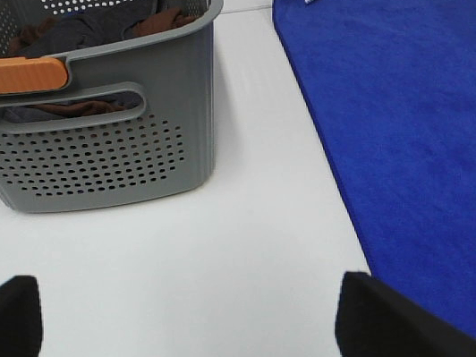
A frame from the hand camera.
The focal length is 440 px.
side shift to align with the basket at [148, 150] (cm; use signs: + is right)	-3.2
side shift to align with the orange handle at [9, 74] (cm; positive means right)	-12.0
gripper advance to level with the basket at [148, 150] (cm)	28.9
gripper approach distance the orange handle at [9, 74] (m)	0.216
